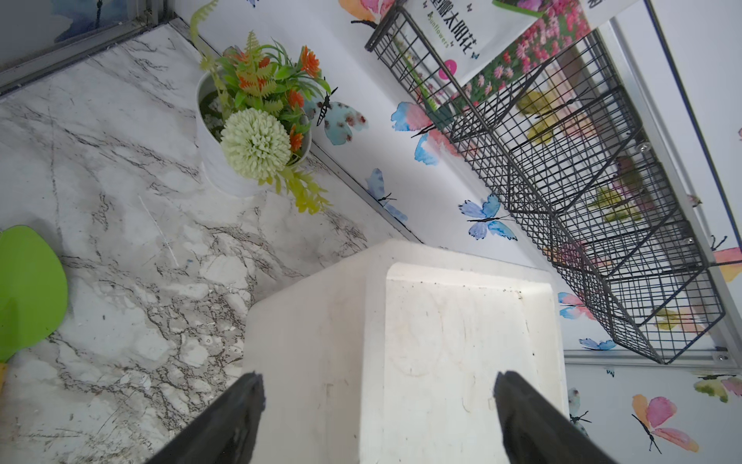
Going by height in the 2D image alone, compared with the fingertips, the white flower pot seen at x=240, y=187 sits higher.
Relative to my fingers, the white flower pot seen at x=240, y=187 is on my left.
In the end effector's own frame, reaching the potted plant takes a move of 114 mm left, 56 mm up and 198 mm forward.
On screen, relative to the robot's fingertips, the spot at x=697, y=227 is higher.
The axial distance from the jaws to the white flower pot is 272 mm.
